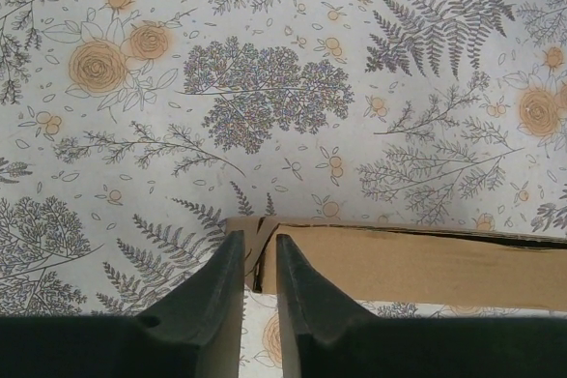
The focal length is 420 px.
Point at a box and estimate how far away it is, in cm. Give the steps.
Location: (390, 262)
Endpoints: (447, 304), (452, 229)
Apparent span = sqrt((452 - 447)^2 + (304 - 229)^2) = 75 px
True span ≈ 3.2 cm
Distance from the camera = focal length * true span / apparent span = 420 * 3.2 / 75 = 17.9 cm
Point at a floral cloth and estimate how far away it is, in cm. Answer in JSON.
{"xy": [114, 99], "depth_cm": 29.5}
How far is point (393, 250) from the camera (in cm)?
17.3
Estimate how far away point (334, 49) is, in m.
0.33
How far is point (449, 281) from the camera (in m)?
0.18
